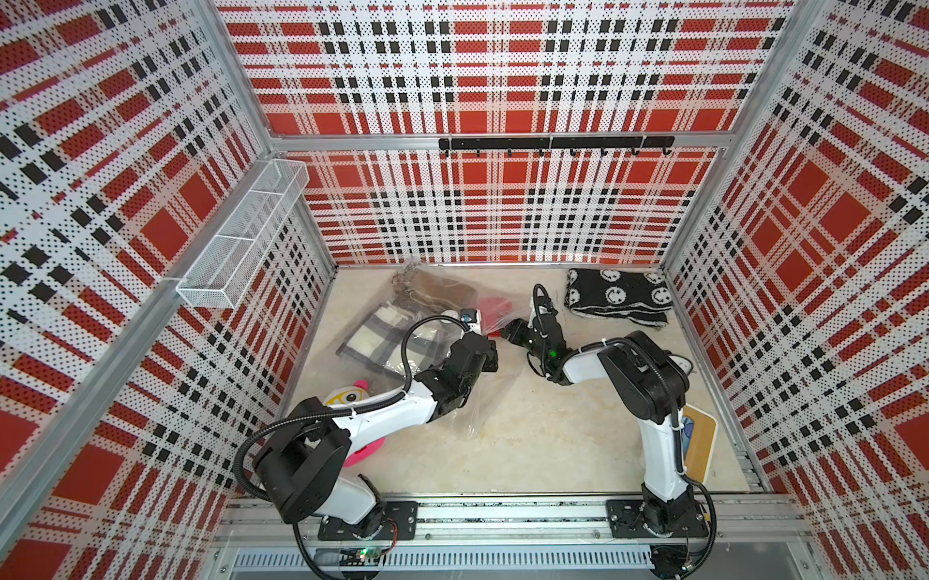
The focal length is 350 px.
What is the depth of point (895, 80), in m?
0.57
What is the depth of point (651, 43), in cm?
76.7
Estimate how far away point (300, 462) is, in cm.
46.0
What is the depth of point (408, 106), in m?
0.86
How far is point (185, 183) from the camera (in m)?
0.67
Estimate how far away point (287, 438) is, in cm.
45.2
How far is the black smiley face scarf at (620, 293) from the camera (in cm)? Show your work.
Real span ~ 31.1 cm
Edges: (566, 285), (673, 301)
Apparent span = sqrt((673 - 566)**2 + (301 - 285)**2) = 108 px
Depth = focal length * real span / apparent span = 350 * 31.1 / 108 = 100.8 cm
